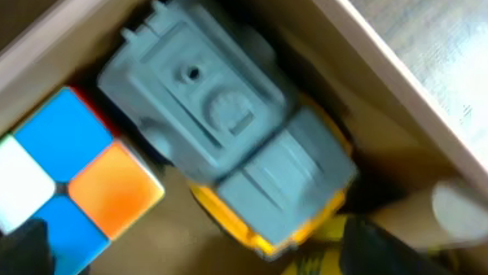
Is the wooden peg at column 439, row 217 on the right-hand or left-hand side of the colour cube at column 65, row 179 in this picture?
right
Would the fingertips go beyond being level with the colour cube at column 65, row 179 if the gripper moved 3 cm the way it points?
No
